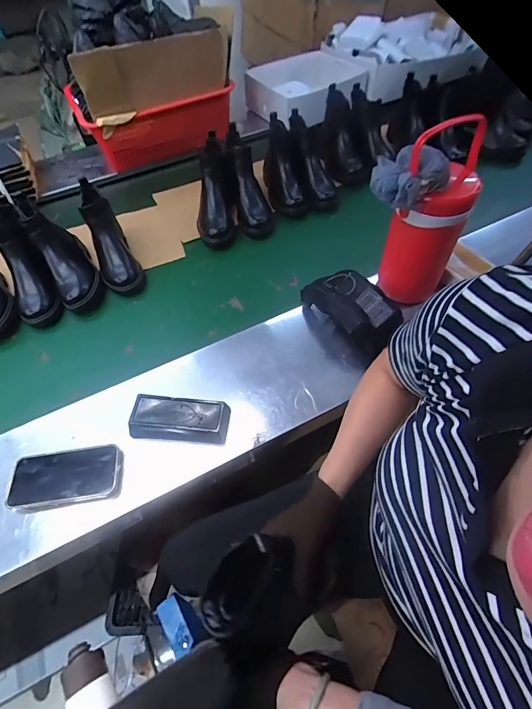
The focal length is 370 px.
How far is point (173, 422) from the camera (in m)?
0.574
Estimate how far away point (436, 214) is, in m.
0.579
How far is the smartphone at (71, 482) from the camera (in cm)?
56.8
